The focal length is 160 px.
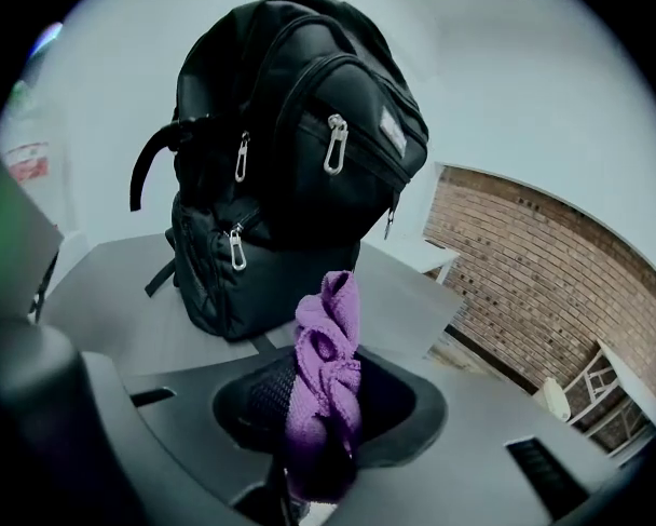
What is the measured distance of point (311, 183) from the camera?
127mm

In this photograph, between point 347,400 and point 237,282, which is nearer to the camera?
point 347,400

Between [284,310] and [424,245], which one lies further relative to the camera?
[424,245]

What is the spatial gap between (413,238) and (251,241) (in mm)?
1226

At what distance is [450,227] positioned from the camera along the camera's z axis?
3.990 ft

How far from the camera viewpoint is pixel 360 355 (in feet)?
0.266

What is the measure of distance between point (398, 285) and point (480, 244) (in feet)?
3.926

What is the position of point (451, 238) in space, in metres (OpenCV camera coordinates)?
(1.085, -0.224, 1.223)

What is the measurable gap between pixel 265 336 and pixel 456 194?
5.447 feet

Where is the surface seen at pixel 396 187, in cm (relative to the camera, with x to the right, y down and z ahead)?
(7.9, -8.8, 17.1)

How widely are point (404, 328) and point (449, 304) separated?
22.9 cm

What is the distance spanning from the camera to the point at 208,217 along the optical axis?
15.9 centimetres

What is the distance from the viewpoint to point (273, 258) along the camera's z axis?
0.588 ft

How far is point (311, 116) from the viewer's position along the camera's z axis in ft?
0.308

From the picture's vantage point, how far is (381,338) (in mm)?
274

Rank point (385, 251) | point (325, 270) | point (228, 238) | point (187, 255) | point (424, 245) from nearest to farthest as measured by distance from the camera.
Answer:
point (228, 238)
point (187, 255)
point (325, 270)
point (385, 251)
point (424, 245)

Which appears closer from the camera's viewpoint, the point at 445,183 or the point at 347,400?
the point at 347,400

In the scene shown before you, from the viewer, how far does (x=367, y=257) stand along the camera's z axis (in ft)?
1.992

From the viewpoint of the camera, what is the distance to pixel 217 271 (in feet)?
0.499

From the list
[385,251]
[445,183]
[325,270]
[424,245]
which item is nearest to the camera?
[325,270]

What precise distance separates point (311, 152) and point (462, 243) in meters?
1.560

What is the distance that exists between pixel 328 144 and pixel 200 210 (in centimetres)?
16.0

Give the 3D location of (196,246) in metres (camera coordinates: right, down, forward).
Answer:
(-0.153, -0.020, 0.162)
